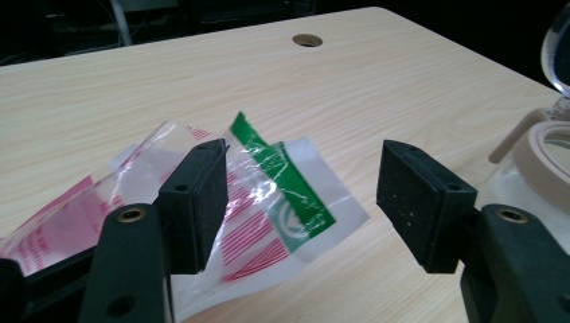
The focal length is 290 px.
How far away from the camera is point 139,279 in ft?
0.170

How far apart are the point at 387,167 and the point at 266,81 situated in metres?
0.305

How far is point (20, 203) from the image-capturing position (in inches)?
8.99

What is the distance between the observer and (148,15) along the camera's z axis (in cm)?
161.4

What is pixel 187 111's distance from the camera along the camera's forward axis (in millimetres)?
325

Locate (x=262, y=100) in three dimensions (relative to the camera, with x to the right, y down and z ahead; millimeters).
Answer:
(-26, -73, 350)

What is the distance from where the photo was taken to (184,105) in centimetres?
33.0

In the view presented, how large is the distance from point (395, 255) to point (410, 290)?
0.027 m

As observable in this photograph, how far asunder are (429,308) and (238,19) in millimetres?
1105

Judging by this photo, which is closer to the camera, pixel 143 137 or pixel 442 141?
pixel 143 137

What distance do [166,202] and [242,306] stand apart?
146 millimetres

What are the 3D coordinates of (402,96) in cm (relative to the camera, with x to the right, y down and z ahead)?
(15.5, -8.6, 38.3)

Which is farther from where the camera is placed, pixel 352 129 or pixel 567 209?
pixel 352 129

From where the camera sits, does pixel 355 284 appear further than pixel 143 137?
No

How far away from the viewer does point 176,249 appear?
0.075 m

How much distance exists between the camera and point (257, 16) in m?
1.102

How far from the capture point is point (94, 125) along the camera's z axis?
29.6 centimetres
